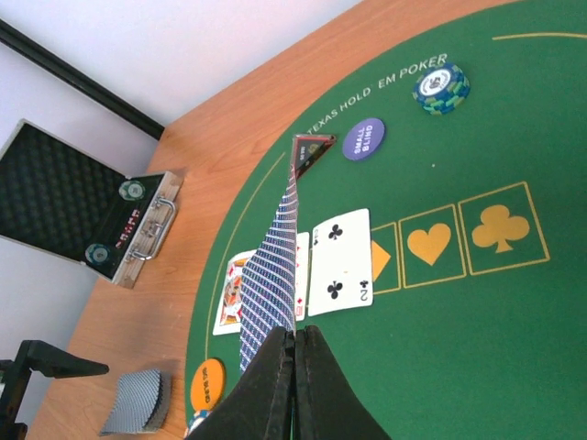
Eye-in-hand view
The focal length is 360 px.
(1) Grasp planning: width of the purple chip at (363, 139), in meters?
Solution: 0.05
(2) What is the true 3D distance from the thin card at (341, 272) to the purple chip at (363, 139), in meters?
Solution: 0.13
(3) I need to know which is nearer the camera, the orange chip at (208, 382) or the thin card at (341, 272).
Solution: thin card
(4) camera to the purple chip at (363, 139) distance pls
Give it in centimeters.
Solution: 34
